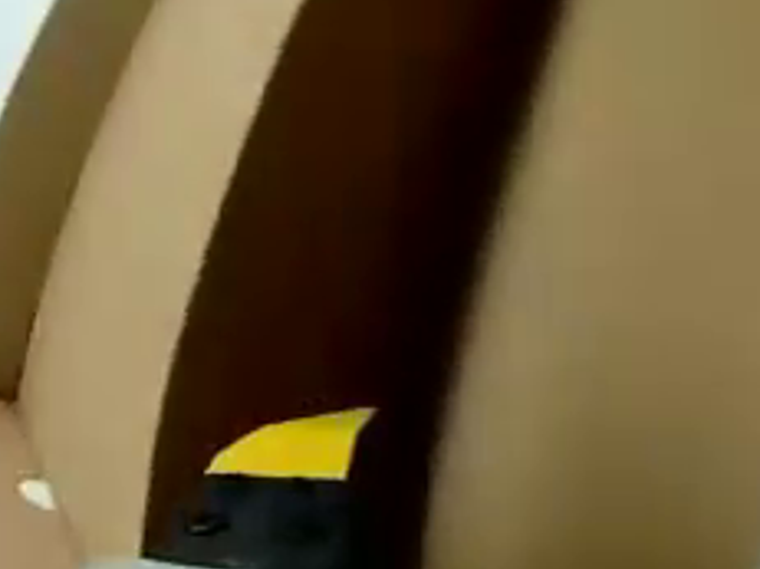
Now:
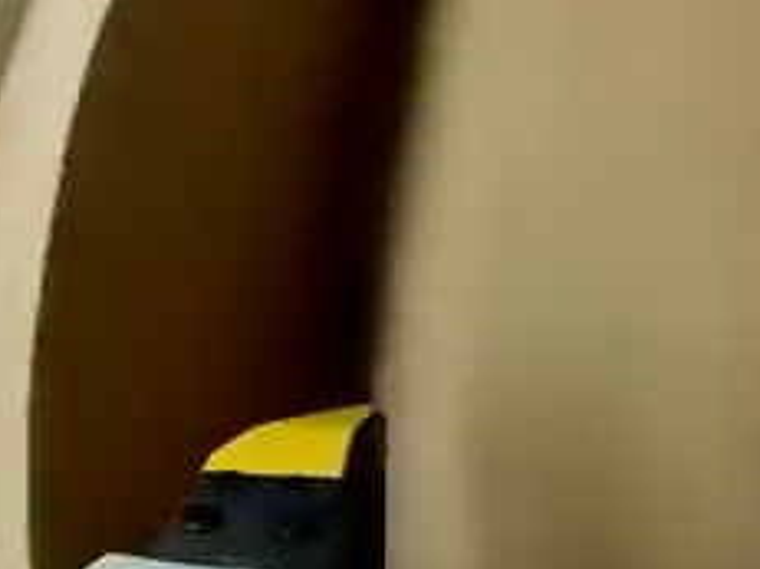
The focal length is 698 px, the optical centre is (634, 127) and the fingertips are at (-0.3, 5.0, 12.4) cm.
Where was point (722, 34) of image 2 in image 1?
out of view
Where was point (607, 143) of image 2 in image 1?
[688, 153]
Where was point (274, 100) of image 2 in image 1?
[417, 89]
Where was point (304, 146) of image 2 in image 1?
[434, 130]
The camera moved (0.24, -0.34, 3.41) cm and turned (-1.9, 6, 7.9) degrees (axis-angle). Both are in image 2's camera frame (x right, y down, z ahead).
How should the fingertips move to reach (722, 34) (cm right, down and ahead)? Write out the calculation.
In image 1: out of view, so can't triangulate
Estimated depth ≈ 17.8 cm
Right of the camera = (x - centre x) × depth / focal length = (722 - 634) × 17.8 / 698 = 2.2 cm
Down from the camera = (y - centre y) × depth / focal length = (34 - 127) × 17.8 / 698 = -2.4 cm
From the fingertips = (right, down, depth) - fingertips = (2.2, -2.4, 17.8) - (-0.3, 5.0, 12.4) = (2.5, -7.4, 5.4) cm
Would the fingertips close on that exact spot? no
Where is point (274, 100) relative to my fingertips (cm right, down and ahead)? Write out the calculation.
In image 1: (417, 89)
Lens distortion: too large to triangulate
Estimated depth ≈ 13.7 cm
Right of the camera ≈ -7.8 cm
Down from the camera ≈ -0.6 cm
From the fingertips = (right, down, depth) - fingertips = (-7.8, -0.6, 13.7) - (-0.3, 5.0, 12.4) = (-7.5, -5.6, 1.3) cm
Would the fingertips close on that exact spot? no
